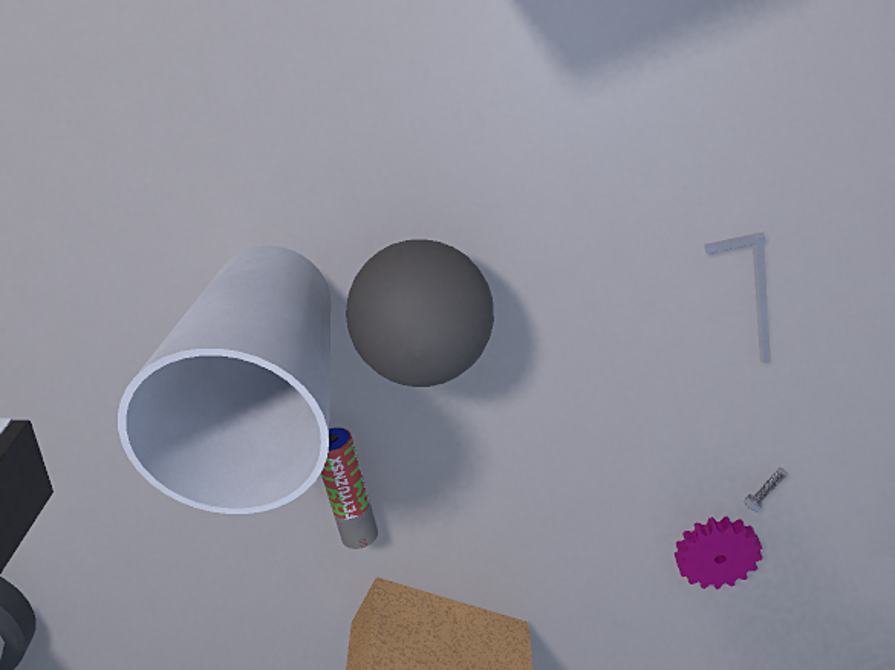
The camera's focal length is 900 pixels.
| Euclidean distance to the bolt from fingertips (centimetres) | 44 |
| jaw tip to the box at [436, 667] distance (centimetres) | 44 |
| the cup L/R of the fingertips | left |
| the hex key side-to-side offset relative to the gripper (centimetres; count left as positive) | -13 |
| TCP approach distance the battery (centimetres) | 29 |
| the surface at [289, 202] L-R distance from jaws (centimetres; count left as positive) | 9 |
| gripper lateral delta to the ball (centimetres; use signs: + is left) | 3 |
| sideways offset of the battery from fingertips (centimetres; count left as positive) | 8 |
